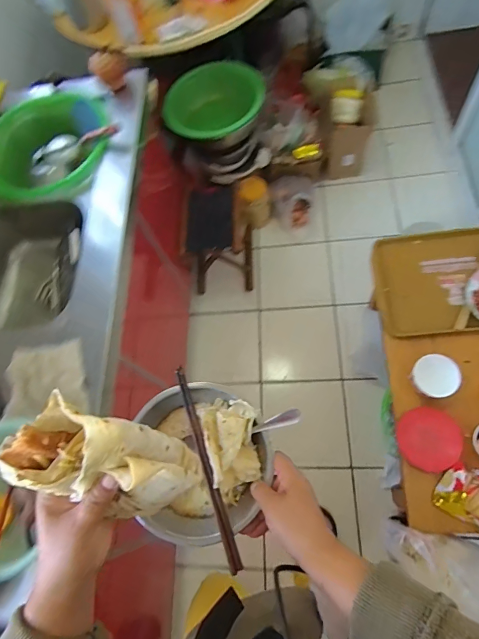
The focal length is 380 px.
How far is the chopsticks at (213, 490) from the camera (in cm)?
47.0
